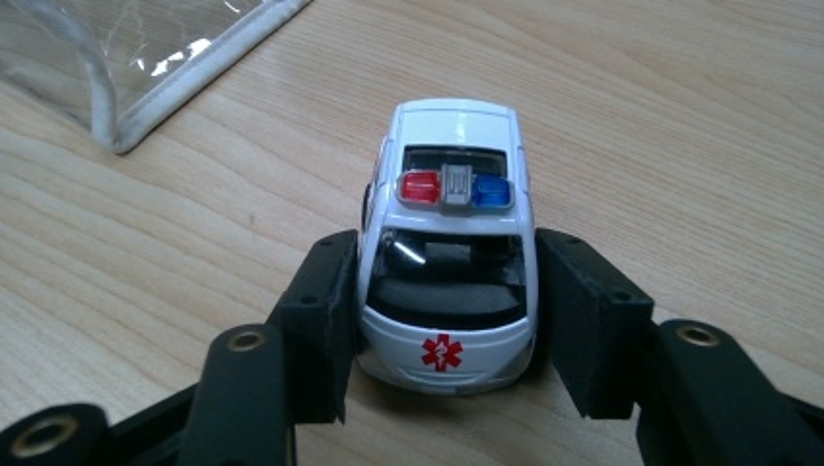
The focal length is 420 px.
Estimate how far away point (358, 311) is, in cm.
8.0
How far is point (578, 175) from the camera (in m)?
0.134
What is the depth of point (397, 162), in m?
0.085
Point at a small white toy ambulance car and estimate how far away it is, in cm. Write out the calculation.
Pixel: (447, 268)
Edge pixels: (446, 99), (446, 393)
Size in pixels = 393 - 99 = 294 px
Physical size ≈ 6.0 cm
Depth = focal length · physical size / size in pixels = 420 · 6.0 / 294 = 8.6 cm
